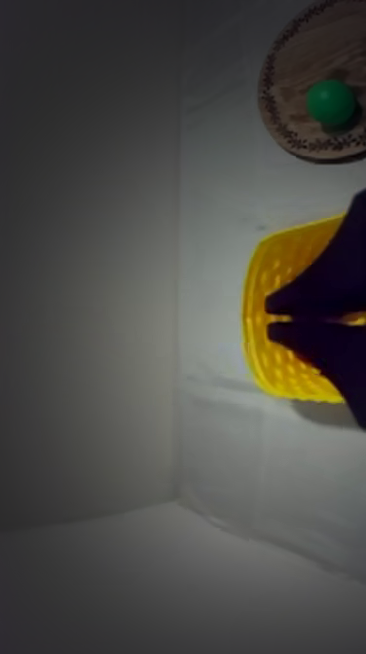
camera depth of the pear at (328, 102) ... 41 cm
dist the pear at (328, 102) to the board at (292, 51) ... 19 cm
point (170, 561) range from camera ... 52 cm
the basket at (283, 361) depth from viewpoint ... 46 cm
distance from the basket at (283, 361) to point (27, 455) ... 46 cm
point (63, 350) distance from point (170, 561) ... 40 cm
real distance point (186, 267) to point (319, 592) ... 62 cm
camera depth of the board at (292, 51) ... 49 cm
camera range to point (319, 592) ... 41 cm
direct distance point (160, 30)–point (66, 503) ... 111 cm
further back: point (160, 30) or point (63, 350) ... point (160, 30)
